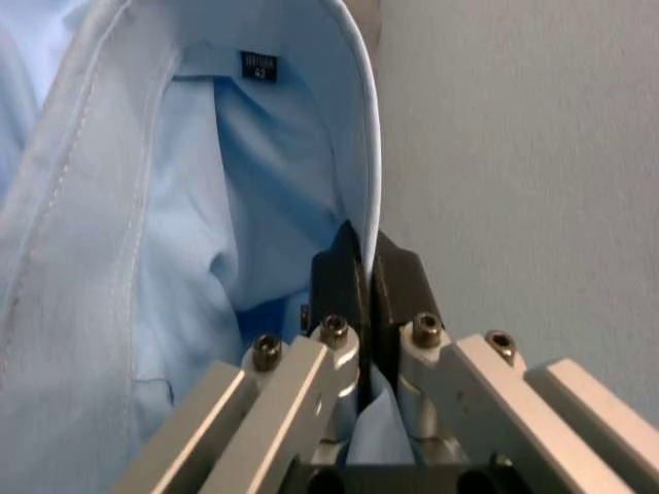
How far from the point at (654, 367) is the point at (635, 286)?
Options: 3 centimetres | 6 centimetres
6 centimetres
How far from the point at (508, 248) is the point at (633, 310)?
Options: 7 centimetres | 12 centimetres | 4 centimetres | 2 centimetres
12 centimetres
How far from the point at (403, 126) is the point at (487, 180)?
Options: 22 centimetres | 14 centimetres | 56 centimetres | 35 centimetres
14 centimetres
I'd like the distance from the camera to the point at (403, 126).
Options: 51 centimetres | 107 centimetres | 74 centimetres | 154 centimetres
51 centimetres
What depth would a depth sensor at the camera report for the point at (635, 286)?
Options: 34 centimetres | 66 centimetres
34 centimetres
From this vantage point, how far off is the point at (487, 180)?
Options: 43 centimetres | 29 centimetres
43 centimetres
Determine whether the point at (508, 248) is positioned at a distance of less than 30 centimetres from the camera.
Options: No | Yes
No
